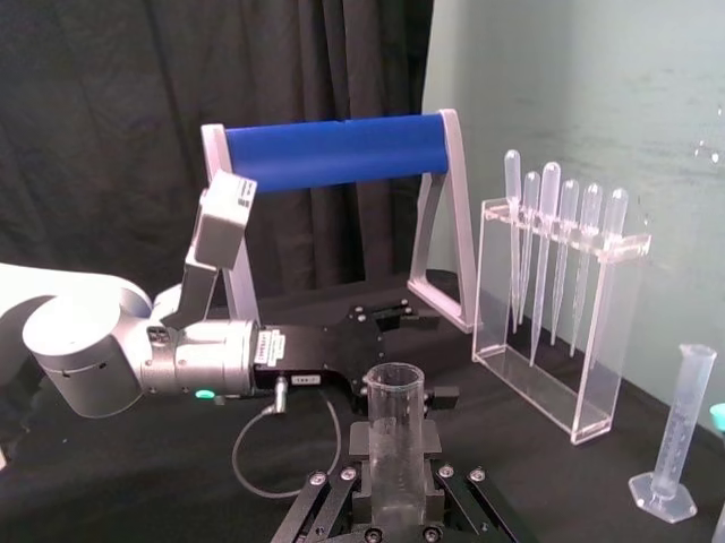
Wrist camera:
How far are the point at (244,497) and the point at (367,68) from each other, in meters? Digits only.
0.693
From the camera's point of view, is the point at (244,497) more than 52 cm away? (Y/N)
N
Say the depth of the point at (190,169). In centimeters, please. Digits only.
106.1
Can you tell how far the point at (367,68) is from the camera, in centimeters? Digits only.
77.6
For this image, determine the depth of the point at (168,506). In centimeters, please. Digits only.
35.8
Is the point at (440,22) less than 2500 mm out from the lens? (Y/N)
Y
